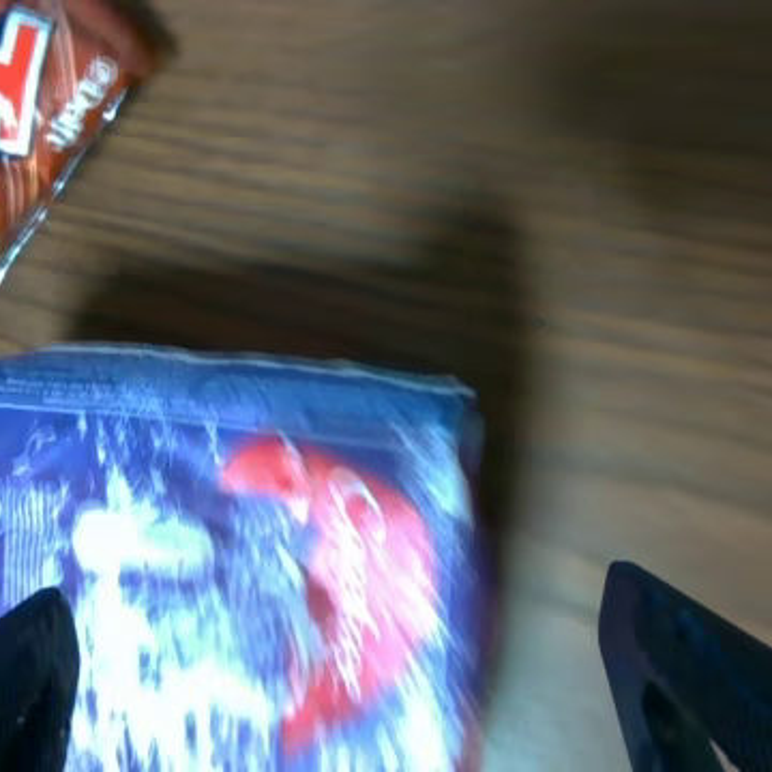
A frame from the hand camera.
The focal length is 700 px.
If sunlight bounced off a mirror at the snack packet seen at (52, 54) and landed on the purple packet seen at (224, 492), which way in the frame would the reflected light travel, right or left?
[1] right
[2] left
[1] right
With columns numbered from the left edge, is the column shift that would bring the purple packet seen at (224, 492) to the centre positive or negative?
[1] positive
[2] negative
[1] positive
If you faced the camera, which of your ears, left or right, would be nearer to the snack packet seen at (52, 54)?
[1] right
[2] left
[1] right
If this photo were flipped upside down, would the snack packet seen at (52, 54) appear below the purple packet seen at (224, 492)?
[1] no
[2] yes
[2] yes
